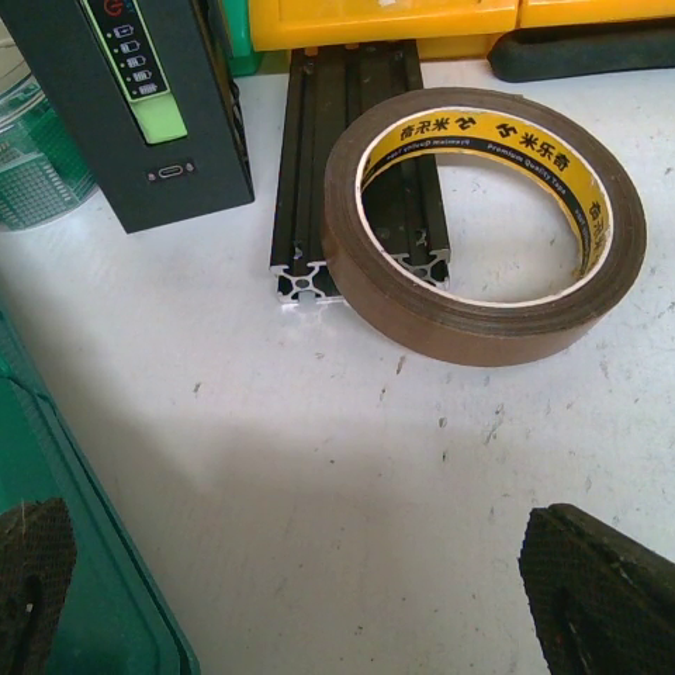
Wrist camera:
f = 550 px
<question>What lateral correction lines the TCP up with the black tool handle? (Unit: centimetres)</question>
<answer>Right 9.9cm.</answer>
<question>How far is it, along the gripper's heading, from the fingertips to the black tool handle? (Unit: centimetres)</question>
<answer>20.0cm.</answer>
